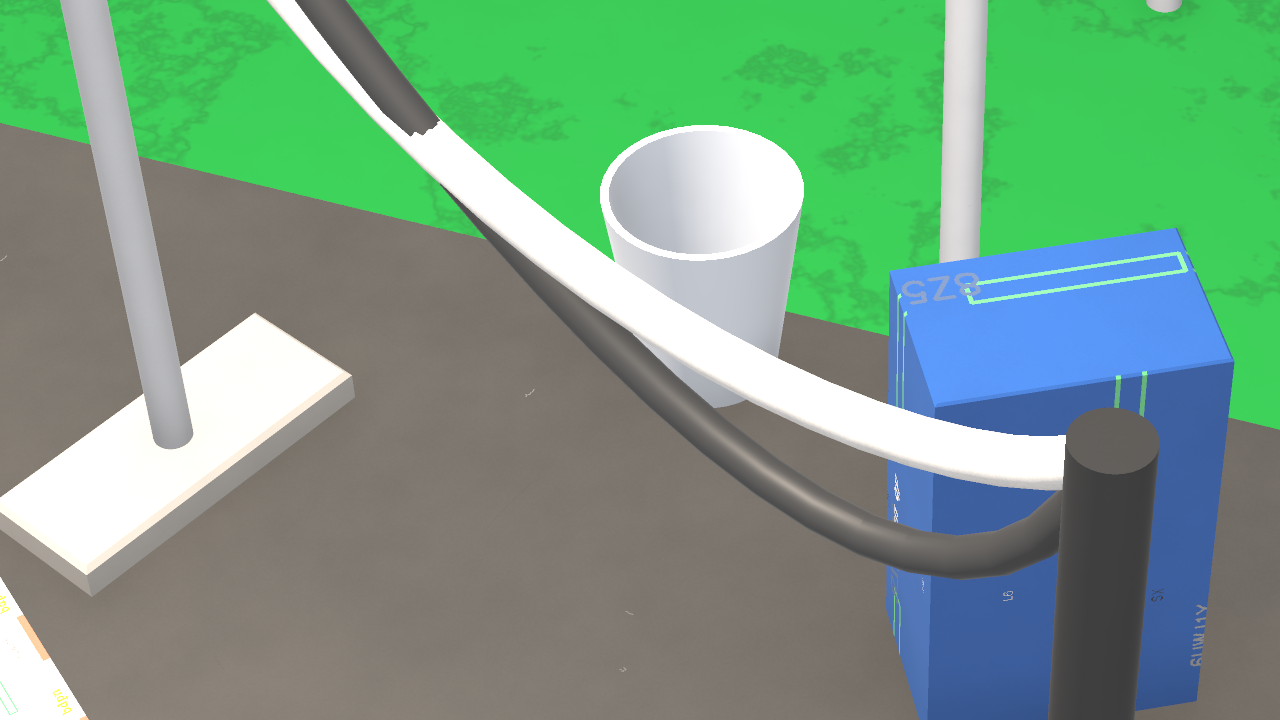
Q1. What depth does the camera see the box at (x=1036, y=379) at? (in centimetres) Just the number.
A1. 95.7

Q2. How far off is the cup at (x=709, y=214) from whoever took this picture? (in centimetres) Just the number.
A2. 117.8

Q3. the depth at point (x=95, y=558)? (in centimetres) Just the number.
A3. 111.4

